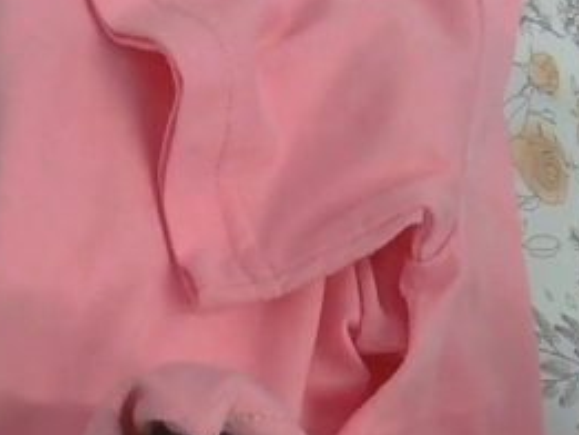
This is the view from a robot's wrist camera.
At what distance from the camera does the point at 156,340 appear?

The depth is 21.2 centimeters.

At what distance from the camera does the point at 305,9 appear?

The depth is 25.6 centimeters.

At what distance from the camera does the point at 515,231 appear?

The depth is 31.0 centimeters.

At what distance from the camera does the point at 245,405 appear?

The depth is 14.3 centimeters.

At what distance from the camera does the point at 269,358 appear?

The depth is 22.2 centimeters.

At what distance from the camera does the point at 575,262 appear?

The depth is 33.7 centimeters.

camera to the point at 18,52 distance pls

Its depth is about 20.6 centimeters.

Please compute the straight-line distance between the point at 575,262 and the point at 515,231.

They're about 4.2 centimeters apart.

